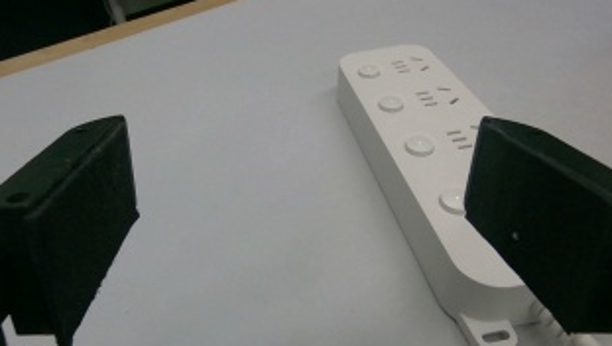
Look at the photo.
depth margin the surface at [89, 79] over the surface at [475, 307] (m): 0.202
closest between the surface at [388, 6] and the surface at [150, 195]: surface at [150, 195]
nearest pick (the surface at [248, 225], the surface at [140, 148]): surface at [248, 225]
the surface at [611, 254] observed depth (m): 0.072
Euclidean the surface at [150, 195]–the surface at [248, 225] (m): 0.069
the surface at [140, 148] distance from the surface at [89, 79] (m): 0.140
